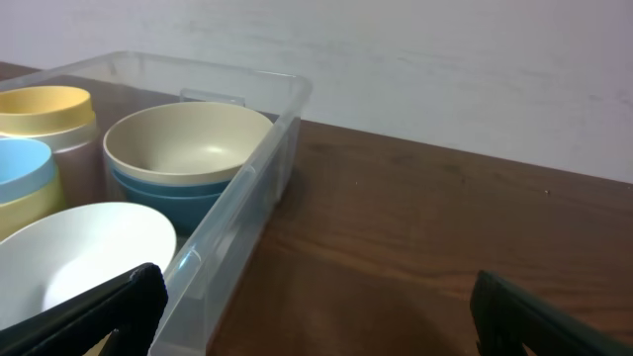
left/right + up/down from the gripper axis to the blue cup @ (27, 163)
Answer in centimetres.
left by 23.0cm, down by 2.5cm
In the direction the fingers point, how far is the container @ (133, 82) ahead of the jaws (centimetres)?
approximately 36.4cm
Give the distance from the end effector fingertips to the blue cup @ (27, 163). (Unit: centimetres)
approximately 28.2cm
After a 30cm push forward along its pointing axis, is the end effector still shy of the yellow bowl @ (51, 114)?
no
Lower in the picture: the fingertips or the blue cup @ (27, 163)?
the fingertips
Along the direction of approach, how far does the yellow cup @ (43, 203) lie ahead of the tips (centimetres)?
approximately 14.5cm
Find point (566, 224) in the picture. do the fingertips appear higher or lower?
lower
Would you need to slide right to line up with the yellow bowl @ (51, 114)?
no
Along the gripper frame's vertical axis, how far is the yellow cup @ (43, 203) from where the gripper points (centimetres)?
down by 5.1cm
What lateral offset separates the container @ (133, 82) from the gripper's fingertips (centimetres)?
left by 24.3cm
